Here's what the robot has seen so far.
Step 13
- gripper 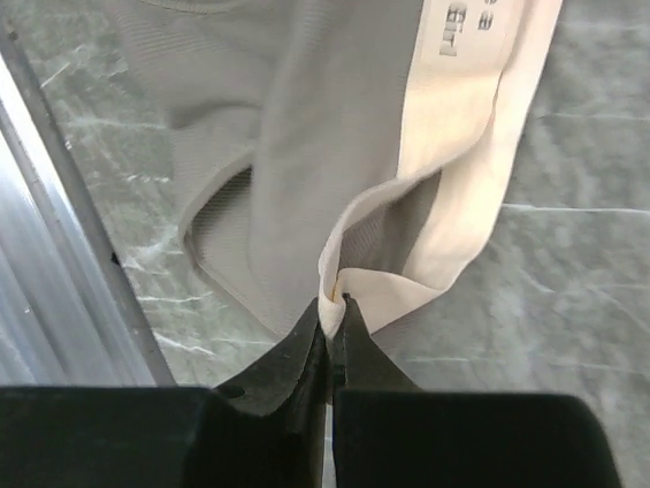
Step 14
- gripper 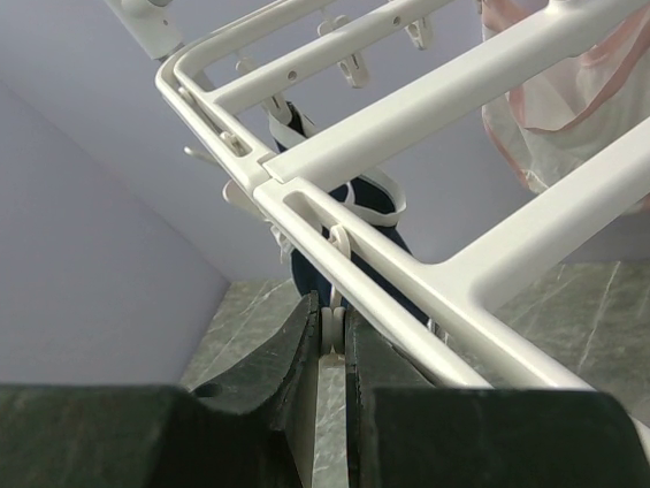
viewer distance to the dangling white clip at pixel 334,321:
13 cm
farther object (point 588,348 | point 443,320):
point 588,348
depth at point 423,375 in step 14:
11 cm
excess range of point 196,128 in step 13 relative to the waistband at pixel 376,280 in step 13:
6 cm
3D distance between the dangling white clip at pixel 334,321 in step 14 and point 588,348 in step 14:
52 cm
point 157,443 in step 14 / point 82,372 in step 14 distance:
91 cm
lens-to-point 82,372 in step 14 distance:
81 cm
